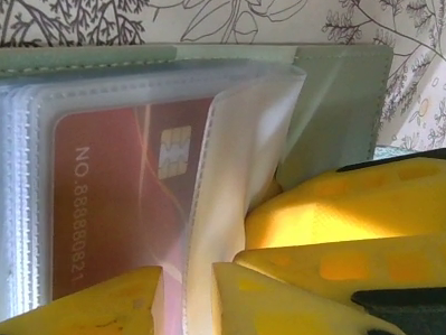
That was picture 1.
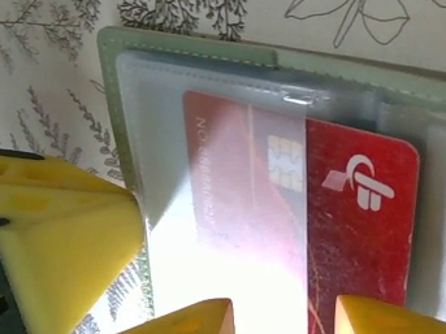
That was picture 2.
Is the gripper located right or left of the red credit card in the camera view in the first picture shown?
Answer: right
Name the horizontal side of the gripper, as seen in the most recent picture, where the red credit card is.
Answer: right
